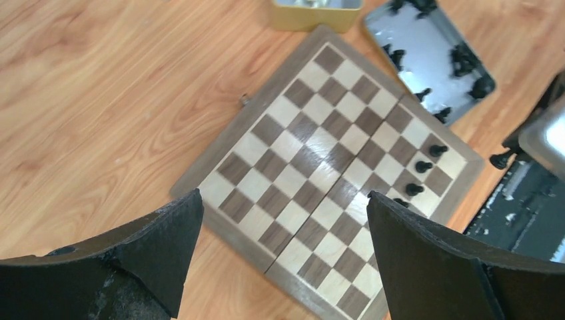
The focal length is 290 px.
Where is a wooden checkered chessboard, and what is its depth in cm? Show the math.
Location: (328, 138)
Edge pixels: (261, 271), (410, 96)
Size in the image = √((410 - 261)² + (271 - 96)²) = 230 px
True size ≈ 28.8 cm
Depth = focal length × true size / size in the image = 290 × 28.8 / 230 = 36.3 cm
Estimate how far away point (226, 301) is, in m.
0.341
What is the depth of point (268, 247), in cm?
33.0
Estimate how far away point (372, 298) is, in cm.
33.9
